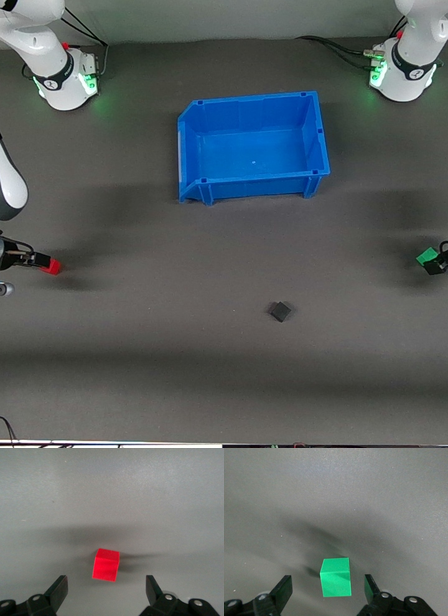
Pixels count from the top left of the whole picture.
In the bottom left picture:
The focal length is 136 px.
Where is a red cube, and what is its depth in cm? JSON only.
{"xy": [105, 565], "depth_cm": 19.5}
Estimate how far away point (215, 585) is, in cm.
23.8
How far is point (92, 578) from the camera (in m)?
0.241
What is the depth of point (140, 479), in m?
0.200
